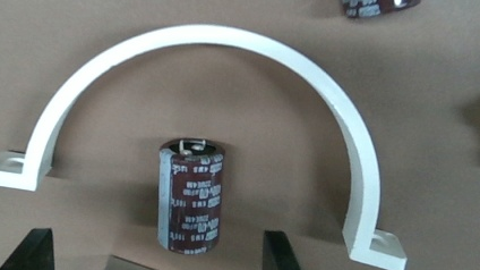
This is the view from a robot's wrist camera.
the dark electrolytic capacitor at pixel <193, 196> camera depth: 192 millimeters
the dark electrolytic capacitor at pixel <193, 196> width, estimated: 28 millimeters
the dark electrolytic capacitor at pixel <193, 196> maximum length: 52 millimeters
